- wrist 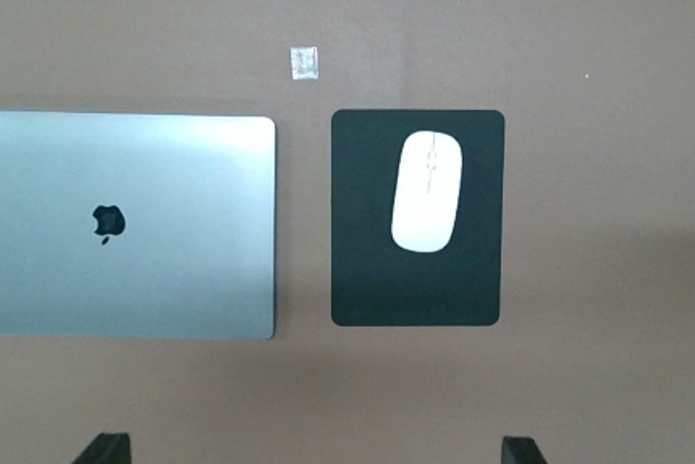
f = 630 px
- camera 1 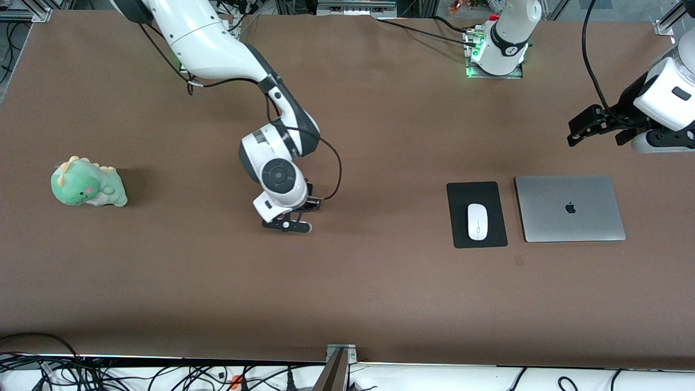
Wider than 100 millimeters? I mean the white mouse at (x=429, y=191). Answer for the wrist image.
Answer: No
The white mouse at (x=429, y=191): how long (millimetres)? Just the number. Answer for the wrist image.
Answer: 113
